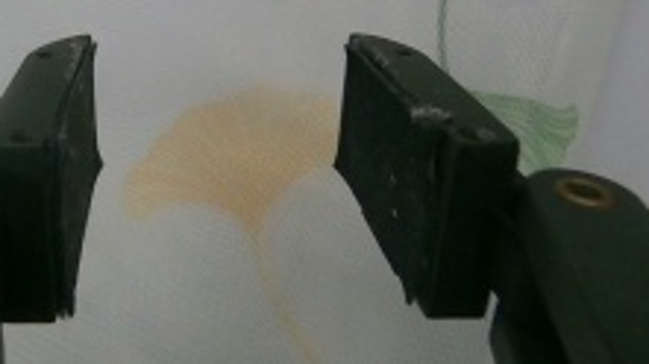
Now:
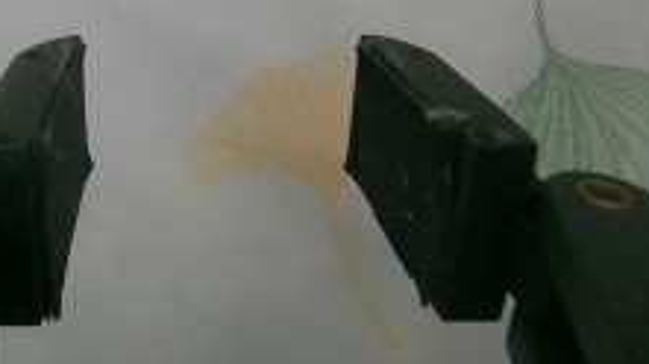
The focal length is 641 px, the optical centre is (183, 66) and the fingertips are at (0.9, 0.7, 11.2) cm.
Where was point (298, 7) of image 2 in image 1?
[225, 47]
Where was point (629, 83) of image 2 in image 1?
[516, 110]
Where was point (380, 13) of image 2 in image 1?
[301, 50]
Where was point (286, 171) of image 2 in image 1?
[213, 202]
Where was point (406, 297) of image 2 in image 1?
[323, 319]
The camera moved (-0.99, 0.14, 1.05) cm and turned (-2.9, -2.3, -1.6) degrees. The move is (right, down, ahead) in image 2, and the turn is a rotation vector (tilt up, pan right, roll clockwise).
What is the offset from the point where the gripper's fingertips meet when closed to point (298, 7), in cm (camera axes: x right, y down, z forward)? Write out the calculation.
In image 1: (225, 47)
Lens distortion: small
Corrected for the turn = (225, 47) rotated by (2.9, 2.3, 1.6) degrees = (252, 16)
Parallax in x = 252 - 298 = -46 px
Pixels from centre = 252 - 183 = 69 px
Depth = (focal length · move right - pixels from centre · move ahead) / parallax = (641 · (-0.99) - 69 · 1.05) / (-46) = (-634.59 - 72.45) / (-46) = -707.04 / (-46) = 15.4 cm
Right of the camera = (x - centre x) · depth / focal length = (298 - 183) · 15.4 / 641 = 2.8 cm
Down from the camera = (y - centre y) · depth / focal length = (7 - 66) · 15.4 / 641 = -1.4 cm
Offset = (right, down, depth) - fingertips = (2.8, -1.4, 15.4) - (0.9, 0.7, 11.2) = (1.9, -2.1, 4.2) cm
Between the fingers? no
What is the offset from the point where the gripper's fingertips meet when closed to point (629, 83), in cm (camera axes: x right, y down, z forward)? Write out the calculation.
In image 1: (516, 110)
Lens distortion: small
Corrected for the turn = (516, 110) rotated by (2.9, 2.3, 1.6) degrees = (548, 88)
Parallax in x = 548 - 629 = -81 px
Pixels from centre = 548 - 183 = 365 px
Depth = (focal length · move right - pixels from centre · move ahead) / parallax = (641 · (-0.99) - 365 · 1.05) / (-81) = (-634.59 - 383.25) / (-81) = -1017.84 / (-81) = 12.6 cm
Right of the camera = (x - centre x) · depth / focal length = (629 - 183) · 12.6 / 641 = 8.8 cm
Down from the camera = (y - centre y) · depth / focal length = (83 - 66) · 12.6 / 641 = 0.3 cm
Offset = (right, down, depth) - fingertips = (8.8, 0.3, 12.6) - (0.9, 0.7, 11.2) = (7.9, -0.4, 1.4) cm
Between the fingers? no
